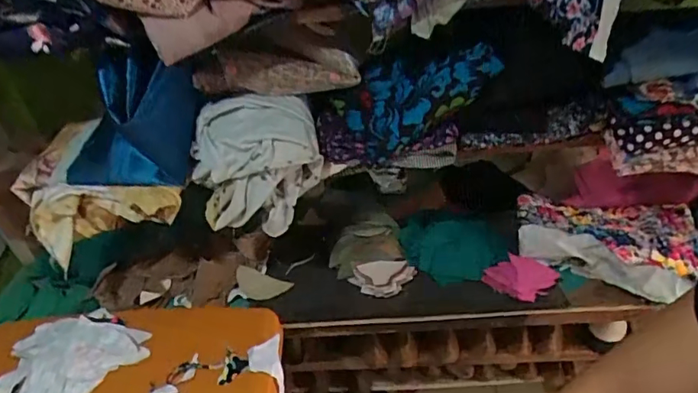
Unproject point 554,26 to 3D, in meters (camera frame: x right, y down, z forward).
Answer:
(0.263, -0.218, 0.661)

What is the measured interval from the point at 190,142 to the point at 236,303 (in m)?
0.320

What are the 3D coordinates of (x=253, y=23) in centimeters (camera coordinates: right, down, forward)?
(-13.0, -23.7, 70.7)

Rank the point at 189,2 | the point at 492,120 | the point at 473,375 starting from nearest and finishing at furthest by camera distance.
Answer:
1. the point at 189,2
2. the point at 492,120
3. the point at 473,375

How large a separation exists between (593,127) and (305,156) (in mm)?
437

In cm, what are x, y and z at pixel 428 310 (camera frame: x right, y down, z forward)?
(13.4, 19.2, 87.4)

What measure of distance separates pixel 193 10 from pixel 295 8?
13.4cm

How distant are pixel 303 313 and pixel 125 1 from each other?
55.2 cm

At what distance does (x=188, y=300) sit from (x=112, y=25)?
513mm

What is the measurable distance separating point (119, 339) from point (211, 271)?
0.853 feet

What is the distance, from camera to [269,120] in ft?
2.506

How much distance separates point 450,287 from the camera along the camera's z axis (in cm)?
89.6

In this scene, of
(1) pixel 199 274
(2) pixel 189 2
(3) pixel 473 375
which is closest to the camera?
(2) pixel 189 2

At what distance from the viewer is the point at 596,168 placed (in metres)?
1.089

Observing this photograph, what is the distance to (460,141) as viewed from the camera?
77.1cm

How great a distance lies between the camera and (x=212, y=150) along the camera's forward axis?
760 mm

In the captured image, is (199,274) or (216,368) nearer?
(216,368)

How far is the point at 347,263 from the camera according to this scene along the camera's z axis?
935 mm

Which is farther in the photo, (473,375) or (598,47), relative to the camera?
(473,375)

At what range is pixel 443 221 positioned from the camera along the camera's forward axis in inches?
39.27

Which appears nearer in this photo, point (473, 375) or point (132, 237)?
point (132, 237)

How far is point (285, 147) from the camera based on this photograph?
2.441ft

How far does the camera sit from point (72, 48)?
69.7cm
